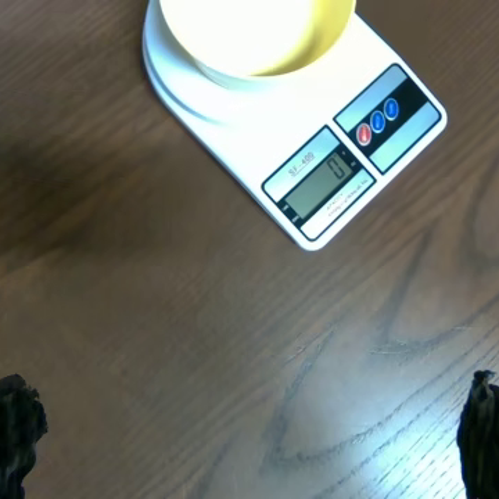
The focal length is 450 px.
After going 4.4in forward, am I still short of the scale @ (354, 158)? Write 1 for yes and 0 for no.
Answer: 1
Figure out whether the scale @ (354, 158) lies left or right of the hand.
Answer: Right.
